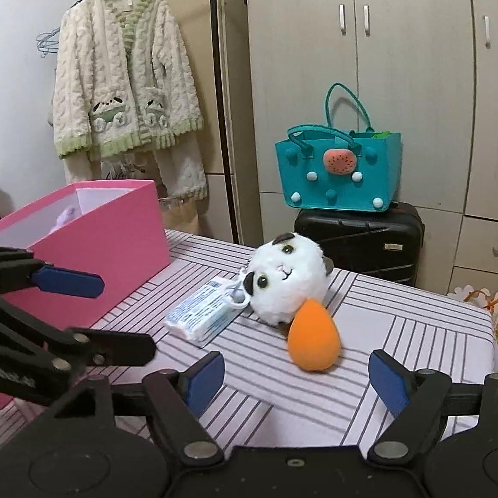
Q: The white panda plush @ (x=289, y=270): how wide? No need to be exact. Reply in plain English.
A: Side to side, the width of the white panda plush @ (x=289, y=270) is about 3 inches.
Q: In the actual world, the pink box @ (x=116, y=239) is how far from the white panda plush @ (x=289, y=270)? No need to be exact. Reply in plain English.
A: In the real scene, the pink box @ (x=116, y=239) and the white panda plush @ (x=289, y=270) are separated by 8 inches, point to point.
